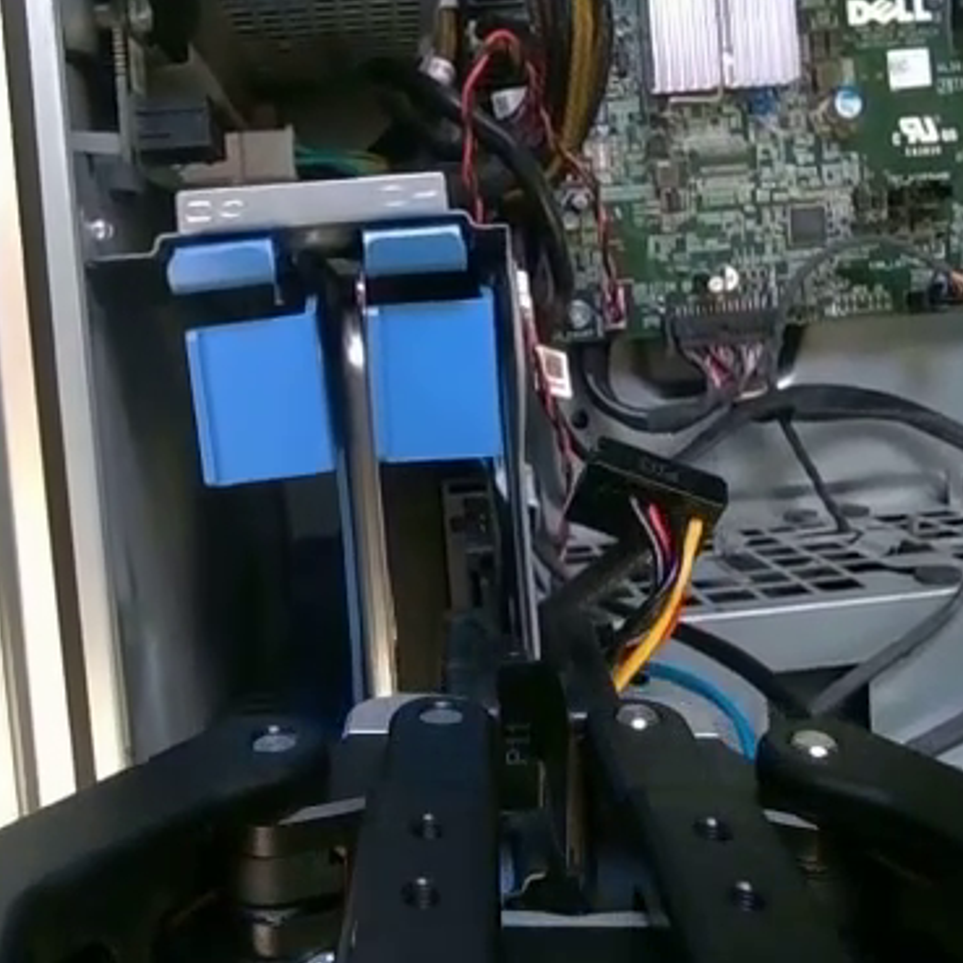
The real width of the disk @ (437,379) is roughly 2 centimeters.
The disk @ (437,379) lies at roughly 17 centimeters from the camera.
